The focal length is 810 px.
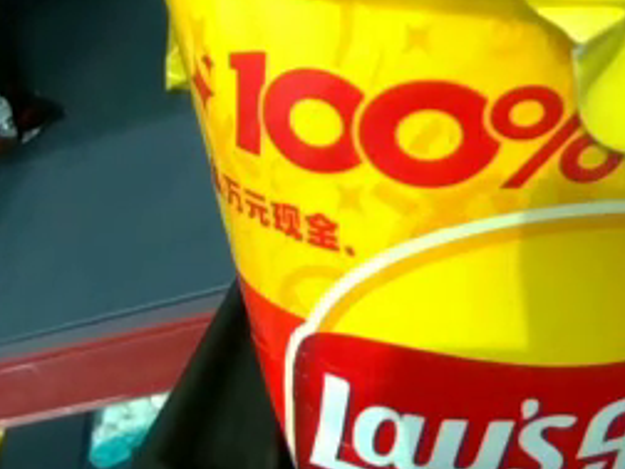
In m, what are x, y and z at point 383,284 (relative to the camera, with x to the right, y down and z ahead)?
(0.006, 0.004, 0.061)

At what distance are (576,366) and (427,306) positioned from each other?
1.3cm

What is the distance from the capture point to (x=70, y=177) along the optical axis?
46.6cm

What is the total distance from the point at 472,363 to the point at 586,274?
0.01 metres

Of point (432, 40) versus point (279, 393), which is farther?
point (279, 393)

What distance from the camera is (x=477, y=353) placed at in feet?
0.20

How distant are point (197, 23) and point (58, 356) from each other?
0.36 m

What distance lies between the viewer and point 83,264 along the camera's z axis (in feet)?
1.39

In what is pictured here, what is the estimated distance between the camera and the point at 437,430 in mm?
66

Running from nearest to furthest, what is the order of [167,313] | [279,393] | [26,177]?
1. [279,393]
2. [167,313]
3. [26,177]

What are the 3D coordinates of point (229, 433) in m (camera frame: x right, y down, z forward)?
(-0.008, 0.020, 0.081)

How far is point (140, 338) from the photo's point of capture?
38.0 cm

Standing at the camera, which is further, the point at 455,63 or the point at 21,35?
the point at 21,35

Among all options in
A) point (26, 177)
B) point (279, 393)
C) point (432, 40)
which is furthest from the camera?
point (26, 177)

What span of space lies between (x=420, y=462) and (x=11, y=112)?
0.48 m

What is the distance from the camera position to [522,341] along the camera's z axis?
0.198 feet

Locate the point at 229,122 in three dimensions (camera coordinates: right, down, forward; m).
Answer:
(-0.006, -0.009, 0.063)

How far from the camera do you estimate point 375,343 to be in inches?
2.54

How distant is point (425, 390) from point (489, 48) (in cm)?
2.9

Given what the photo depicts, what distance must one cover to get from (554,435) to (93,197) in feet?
1.35

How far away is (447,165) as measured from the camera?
0.181 ft

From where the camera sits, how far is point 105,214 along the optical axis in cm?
43.8

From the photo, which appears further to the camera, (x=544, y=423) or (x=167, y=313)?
(x=167, y=313)
